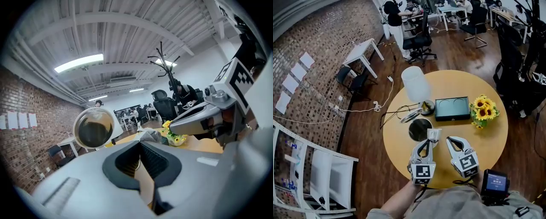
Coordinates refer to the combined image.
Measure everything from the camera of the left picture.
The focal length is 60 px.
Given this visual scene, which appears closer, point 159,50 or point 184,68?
point 159,50

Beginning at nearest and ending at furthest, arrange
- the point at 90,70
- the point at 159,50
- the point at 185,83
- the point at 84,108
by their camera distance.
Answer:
the point at 159,50, the point at 90,70, the point at 185,83, the point at 84,108

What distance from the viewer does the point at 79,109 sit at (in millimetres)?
3078

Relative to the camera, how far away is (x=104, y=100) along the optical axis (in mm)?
4322

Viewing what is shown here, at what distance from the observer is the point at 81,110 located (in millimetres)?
3238

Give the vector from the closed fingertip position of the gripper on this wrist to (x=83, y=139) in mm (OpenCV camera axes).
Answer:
(-148, 25, 18)

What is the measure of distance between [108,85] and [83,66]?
1.885 meters

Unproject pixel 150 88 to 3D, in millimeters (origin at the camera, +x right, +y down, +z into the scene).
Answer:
(889, -1496, 4614)

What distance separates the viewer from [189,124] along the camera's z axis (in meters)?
0.095

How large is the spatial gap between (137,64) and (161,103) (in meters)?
2.273

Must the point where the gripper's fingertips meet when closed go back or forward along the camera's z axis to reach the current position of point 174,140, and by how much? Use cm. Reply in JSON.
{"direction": "forward", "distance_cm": 25.8}

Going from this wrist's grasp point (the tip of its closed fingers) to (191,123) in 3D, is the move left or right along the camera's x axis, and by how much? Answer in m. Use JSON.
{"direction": "right", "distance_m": 0.085}

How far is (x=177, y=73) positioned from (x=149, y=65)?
159.3 cm

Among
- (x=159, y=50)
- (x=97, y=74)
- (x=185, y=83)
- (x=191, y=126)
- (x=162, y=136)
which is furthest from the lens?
(x=185, y=83)

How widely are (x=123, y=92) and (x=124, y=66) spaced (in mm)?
2482

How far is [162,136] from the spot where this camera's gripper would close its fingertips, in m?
0.378

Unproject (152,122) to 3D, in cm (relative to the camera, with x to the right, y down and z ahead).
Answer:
(85.1, 82.3, 366.9)

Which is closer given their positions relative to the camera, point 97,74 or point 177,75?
point 97,74

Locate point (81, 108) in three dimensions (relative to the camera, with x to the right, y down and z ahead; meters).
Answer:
(-3.596, -0.031, 3.314)

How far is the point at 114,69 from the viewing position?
2116 millimetres

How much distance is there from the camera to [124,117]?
379.2 centimetres

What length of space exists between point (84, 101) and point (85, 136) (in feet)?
15.228

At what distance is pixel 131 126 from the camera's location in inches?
159.46

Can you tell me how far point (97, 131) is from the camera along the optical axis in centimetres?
16.1

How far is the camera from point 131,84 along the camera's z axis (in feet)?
13.027

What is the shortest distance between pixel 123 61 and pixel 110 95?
2872mm
